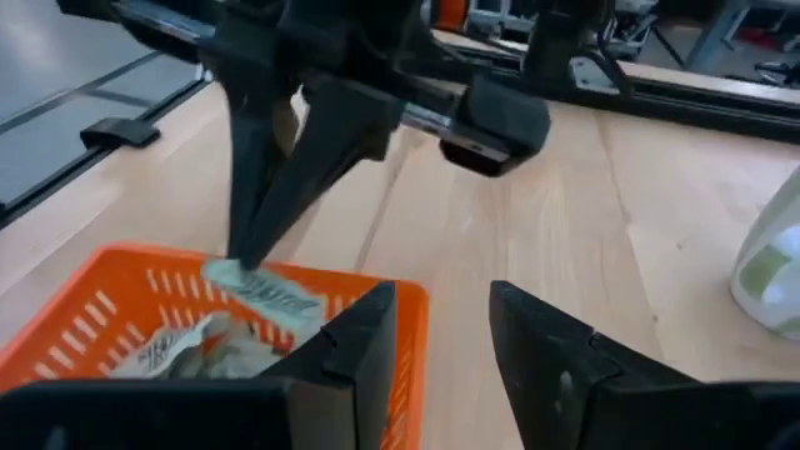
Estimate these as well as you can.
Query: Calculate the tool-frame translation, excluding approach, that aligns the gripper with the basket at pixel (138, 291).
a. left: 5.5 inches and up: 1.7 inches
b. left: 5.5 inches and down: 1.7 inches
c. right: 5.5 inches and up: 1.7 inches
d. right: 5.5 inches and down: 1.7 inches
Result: b.
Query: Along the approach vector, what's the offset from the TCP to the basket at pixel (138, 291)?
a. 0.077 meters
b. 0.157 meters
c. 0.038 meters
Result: a.
